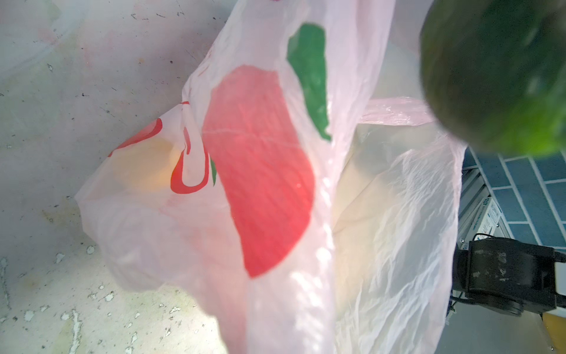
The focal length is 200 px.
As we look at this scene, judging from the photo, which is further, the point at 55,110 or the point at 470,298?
the point at 470,298

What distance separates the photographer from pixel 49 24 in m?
0.214

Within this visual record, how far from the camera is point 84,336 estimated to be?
19.2cm

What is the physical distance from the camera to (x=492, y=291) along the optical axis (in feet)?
0.804

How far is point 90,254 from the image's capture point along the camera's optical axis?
202 millimetres

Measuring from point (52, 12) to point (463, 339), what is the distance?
2.582 ft

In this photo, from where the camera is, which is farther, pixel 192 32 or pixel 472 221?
pixel 472 221

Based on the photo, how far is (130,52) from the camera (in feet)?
0.785

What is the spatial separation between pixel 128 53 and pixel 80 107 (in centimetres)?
8.2

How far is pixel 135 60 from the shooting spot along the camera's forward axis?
0.240 meters

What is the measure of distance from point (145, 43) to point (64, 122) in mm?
126

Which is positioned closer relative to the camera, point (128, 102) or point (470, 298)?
point (128, 102)

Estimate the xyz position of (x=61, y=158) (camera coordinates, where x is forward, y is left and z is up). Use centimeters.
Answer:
(20.2, 21.9, 3.4)

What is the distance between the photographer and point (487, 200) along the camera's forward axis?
0.484 m

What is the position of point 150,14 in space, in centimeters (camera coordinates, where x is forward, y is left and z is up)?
(25.4, 16.0, 21.3)

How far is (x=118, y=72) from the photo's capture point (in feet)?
0.761

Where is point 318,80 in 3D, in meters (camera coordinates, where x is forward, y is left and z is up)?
(0.050, -0.011, 0.026)

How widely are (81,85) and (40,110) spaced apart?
0.144 ft

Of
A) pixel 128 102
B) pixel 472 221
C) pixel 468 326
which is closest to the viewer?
pixel 128 102

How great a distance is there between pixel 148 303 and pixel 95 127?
0.619ft

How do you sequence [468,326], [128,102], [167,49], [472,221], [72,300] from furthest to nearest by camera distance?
[472,221], [468,326], [167,49], [128,102], [72,300]

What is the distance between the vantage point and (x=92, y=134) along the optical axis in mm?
215
